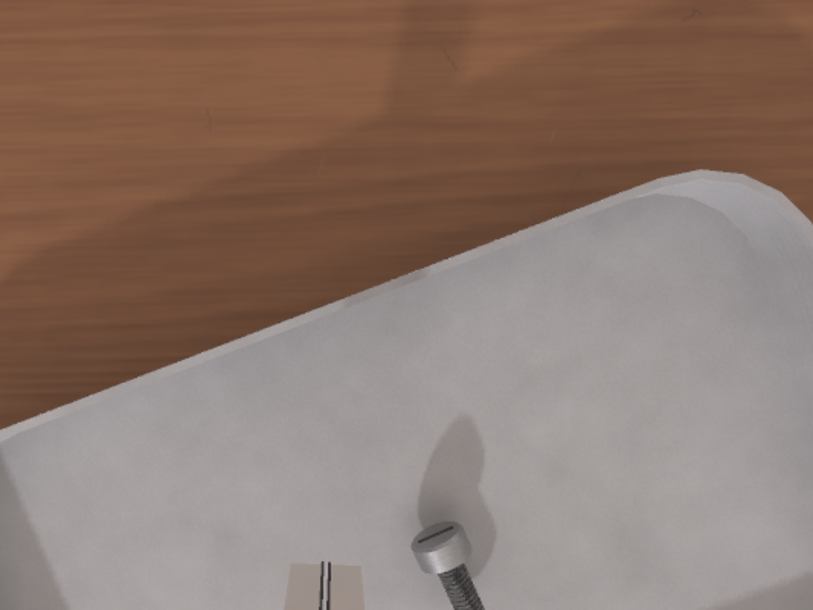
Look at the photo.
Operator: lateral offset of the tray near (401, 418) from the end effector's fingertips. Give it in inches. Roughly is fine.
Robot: right: 1
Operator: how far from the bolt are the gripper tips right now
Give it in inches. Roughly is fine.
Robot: 2
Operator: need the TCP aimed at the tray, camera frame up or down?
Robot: up
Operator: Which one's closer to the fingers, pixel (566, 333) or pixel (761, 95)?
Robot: pixel (566, 333)
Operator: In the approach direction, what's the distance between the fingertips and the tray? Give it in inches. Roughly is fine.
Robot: 2
